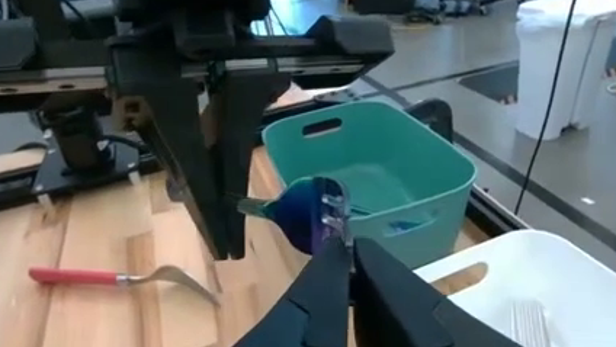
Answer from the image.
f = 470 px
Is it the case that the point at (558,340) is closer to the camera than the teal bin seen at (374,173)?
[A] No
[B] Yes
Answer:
[B]
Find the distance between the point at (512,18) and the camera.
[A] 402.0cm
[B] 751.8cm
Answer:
[A]
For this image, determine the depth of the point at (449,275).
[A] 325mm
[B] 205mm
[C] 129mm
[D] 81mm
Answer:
[A]
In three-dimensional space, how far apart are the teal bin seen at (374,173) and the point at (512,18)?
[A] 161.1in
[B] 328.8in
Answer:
[A]
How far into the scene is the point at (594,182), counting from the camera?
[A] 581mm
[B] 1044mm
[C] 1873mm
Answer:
[C]
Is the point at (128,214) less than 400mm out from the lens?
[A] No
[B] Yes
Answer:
[A]
